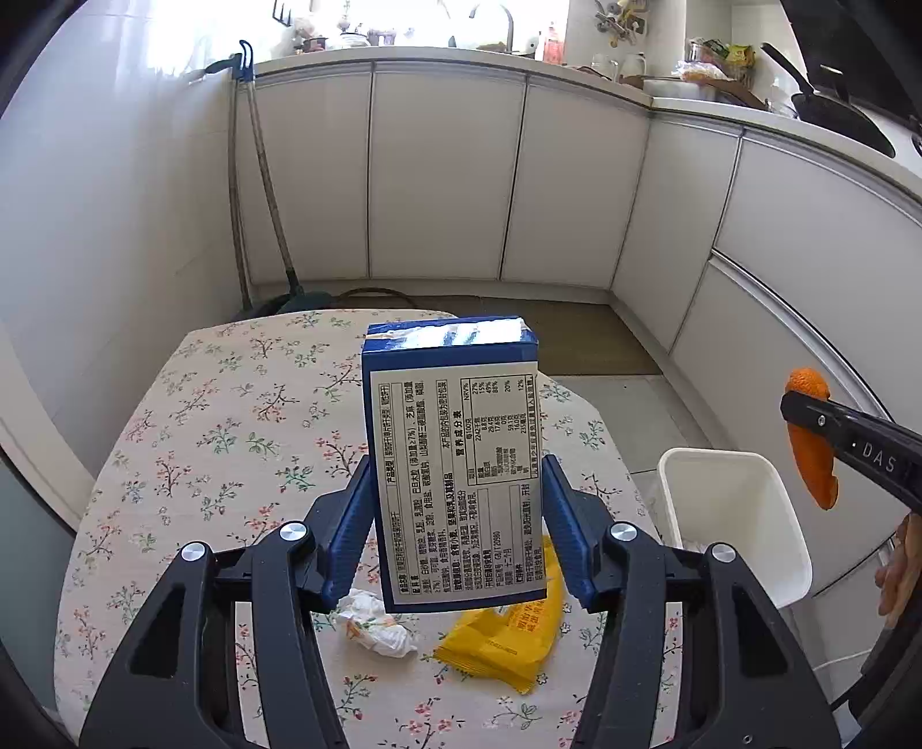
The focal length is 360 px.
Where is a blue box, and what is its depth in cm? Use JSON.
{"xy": [453, 412], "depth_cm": 10.4}
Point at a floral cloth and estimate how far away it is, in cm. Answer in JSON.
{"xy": [251, 422], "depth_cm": 34.2}
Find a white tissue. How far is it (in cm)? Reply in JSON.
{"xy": [369, 625], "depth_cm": 19.2}
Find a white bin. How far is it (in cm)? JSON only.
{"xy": [712, 495], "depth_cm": 39.0}
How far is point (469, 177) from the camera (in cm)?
86.7
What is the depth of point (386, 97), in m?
0.688
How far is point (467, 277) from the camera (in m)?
1.078
